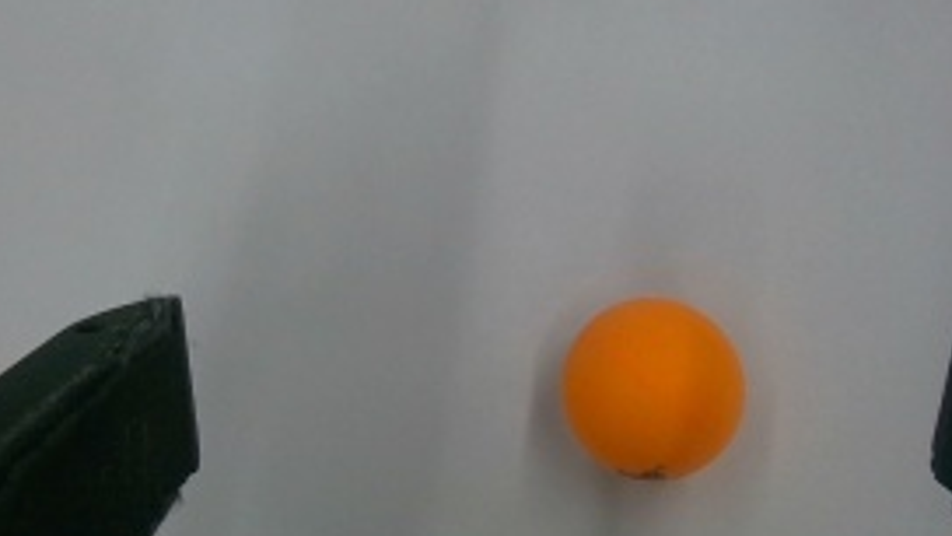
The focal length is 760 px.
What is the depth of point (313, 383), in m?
0.212
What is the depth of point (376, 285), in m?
0.216
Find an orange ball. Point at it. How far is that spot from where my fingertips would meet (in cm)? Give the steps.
Where the fingertips would meet: at (562, 324), depth: about 11.4 cm
Orange ball: at (652, 369), depth: about 15.9 cm
Forward = object depth - fingertip depth = 15.9 - 11.4 = 4.5 cm
Right of the fingertips: about 2.3 cm
Down from the fingertips: about 1.3 cm
Distance = sqrt(forward^2 + right^2 + down^2) = sqrt(4.5^2 + 2.3^2 + 1.3^2) = 5.2 cm
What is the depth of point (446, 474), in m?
0.200
